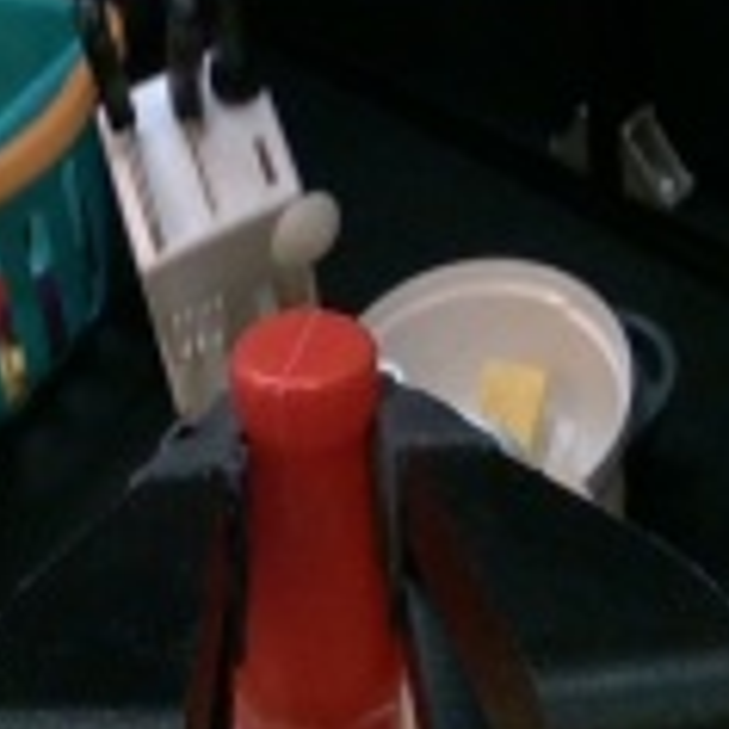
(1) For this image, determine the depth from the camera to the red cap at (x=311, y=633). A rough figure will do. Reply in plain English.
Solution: Roughly 13cm from the viewpoint.
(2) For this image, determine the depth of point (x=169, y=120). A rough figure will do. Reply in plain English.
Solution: 38cm, roughly.
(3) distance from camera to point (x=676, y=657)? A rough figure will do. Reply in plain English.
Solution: It's 8cm away.
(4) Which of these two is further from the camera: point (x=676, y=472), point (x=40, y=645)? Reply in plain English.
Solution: The farther one is point (x=676, y=472).
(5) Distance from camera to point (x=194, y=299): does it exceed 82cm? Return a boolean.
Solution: false
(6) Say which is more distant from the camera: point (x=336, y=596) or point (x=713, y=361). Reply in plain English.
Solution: Probably point (x=713, y=361).
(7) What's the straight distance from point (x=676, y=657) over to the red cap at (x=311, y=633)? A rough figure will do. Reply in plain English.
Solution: 6cm or so.
